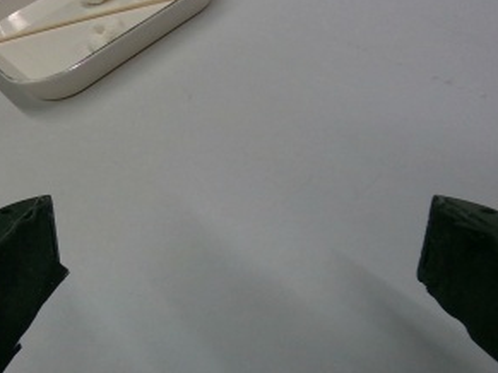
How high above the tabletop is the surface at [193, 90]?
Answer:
0mm.
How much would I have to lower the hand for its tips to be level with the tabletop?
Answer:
26mm.
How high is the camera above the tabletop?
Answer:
118mm.
